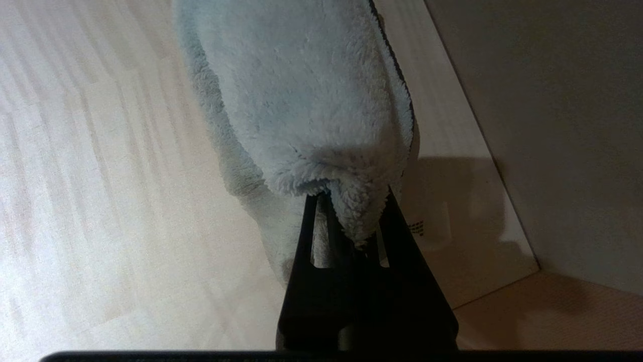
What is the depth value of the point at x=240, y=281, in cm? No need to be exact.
19 cm.
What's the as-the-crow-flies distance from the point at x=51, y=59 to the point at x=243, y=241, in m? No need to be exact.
0.16 m.
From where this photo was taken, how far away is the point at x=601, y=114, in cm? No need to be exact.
12 cm.
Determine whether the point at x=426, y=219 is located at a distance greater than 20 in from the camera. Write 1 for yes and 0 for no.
0
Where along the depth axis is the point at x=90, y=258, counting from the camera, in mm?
189 mm.
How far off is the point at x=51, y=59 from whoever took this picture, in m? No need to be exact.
0.20 m.
